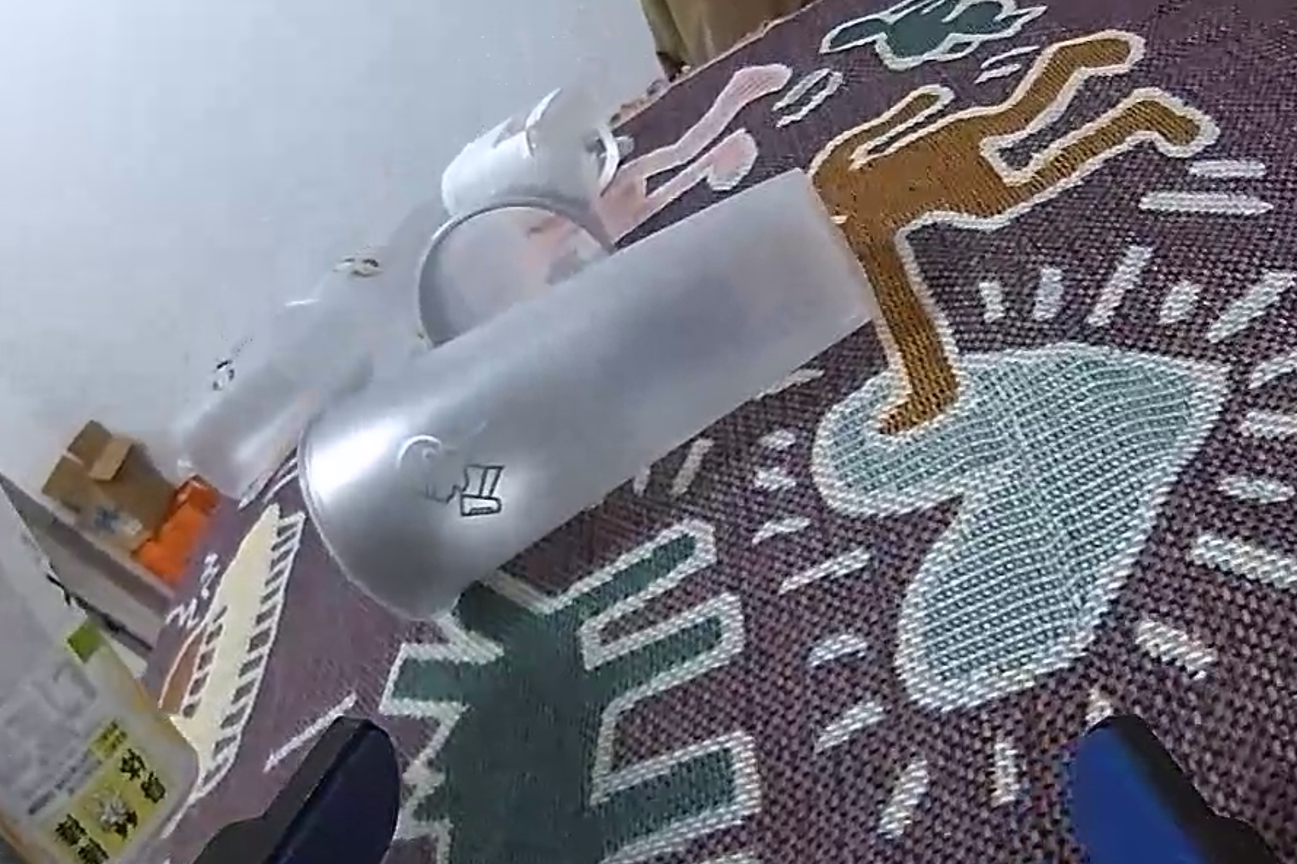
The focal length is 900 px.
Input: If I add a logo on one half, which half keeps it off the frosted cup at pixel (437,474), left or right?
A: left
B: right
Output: B
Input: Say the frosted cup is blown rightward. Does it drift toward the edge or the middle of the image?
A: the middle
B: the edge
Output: A
